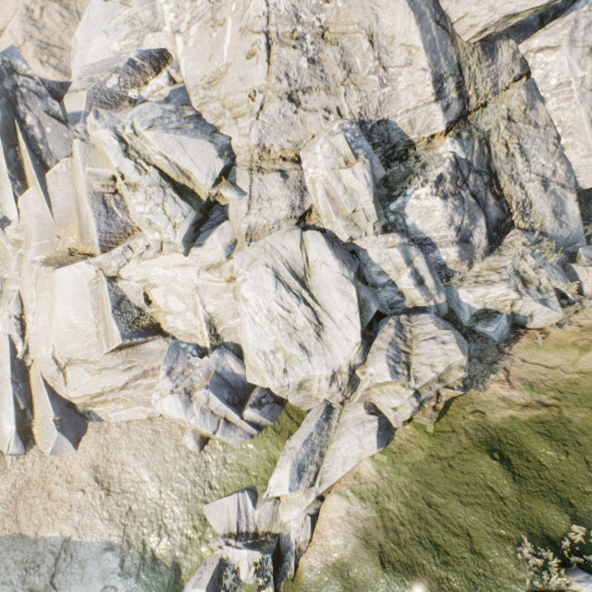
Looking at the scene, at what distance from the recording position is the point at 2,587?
10.7 m

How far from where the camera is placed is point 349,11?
34.6 feet

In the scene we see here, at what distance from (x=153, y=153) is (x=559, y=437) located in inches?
641

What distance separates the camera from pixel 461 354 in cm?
888

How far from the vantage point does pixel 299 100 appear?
11125 mm

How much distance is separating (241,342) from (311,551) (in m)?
7.38

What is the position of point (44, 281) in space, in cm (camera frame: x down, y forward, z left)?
(-63, 1296, 1100)

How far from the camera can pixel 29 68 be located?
40.3ft

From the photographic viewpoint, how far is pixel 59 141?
12711 mm

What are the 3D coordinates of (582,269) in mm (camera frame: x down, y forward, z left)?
(-992, 11133, -10768)

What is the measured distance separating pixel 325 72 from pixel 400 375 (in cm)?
1116

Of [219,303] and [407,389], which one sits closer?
[407,389]

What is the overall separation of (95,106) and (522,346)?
63.7 ft

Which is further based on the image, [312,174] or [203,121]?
[203,121]

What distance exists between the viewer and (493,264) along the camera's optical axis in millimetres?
11180

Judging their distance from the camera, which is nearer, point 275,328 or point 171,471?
point 275,328

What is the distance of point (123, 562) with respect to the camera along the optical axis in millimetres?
10609

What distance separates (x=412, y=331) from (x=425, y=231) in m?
3.98

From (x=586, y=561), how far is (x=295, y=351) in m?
8.86

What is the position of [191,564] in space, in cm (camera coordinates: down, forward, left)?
(928, 1022, 362)

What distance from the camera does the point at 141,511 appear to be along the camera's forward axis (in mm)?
11406
